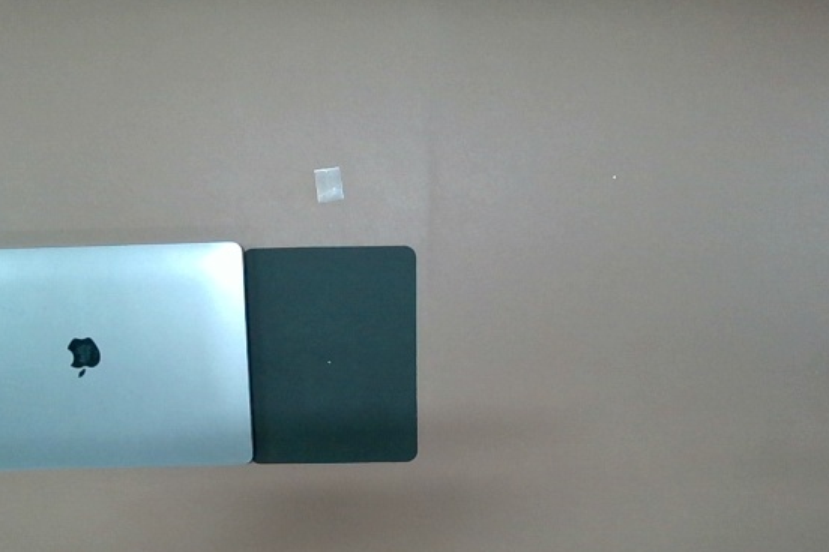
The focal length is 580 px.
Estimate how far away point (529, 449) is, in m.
0.561
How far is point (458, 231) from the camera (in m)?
0.532
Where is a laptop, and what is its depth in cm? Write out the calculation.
Position in the image: (99, 357)
Edge pixels: (81, 248), (88, 465)
Apparent size = √((88 - 81)² + (465 - 248)²) = 217 px
True size ≈ 20.1 cm
Distance = focal length × true size / apparent size = 580 × 20.1 / 217 = 53.7 cm
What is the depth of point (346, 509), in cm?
56.9
